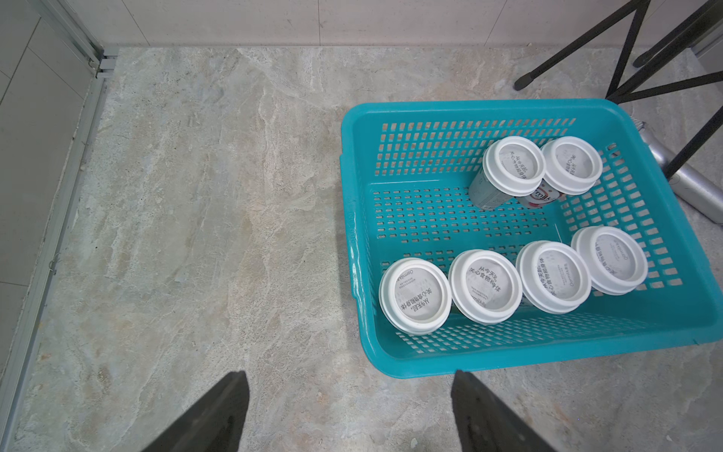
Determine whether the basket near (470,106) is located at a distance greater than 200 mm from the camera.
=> Yes
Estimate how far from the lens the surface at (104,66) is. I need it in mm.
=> 420 mm
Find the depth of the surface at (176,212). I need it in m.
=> 0.34 m
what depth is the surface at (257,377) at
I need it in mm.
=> 281 mm
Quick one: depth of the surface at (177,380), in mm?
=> 274 mm
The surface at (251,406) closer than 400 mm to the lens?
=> Yes
